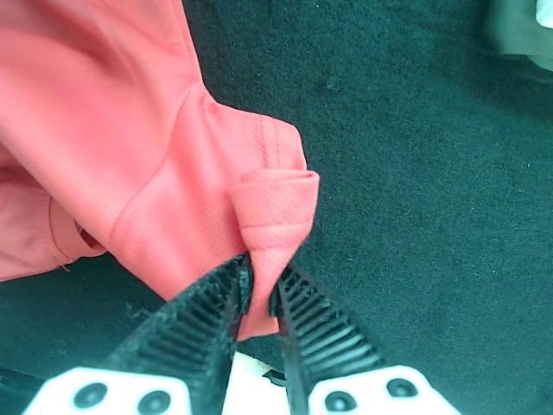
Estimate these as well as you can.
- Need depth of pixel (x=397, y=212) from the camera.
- About 215mm.
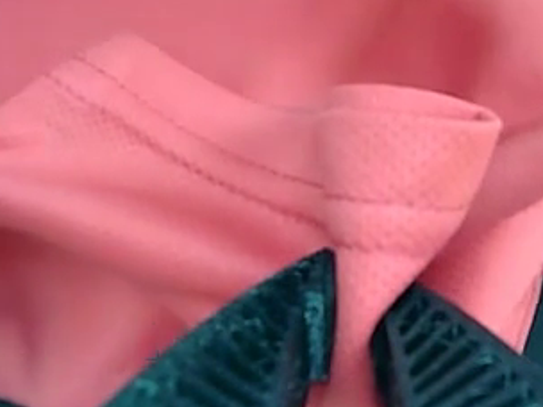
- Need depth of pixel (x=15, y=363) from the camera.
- About 234mm.
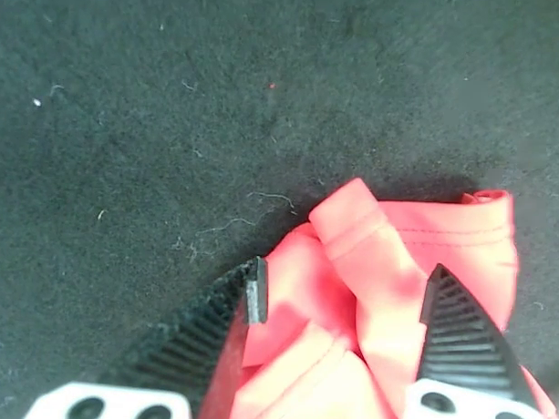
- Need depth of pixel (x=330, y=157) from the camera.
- About 145mm.
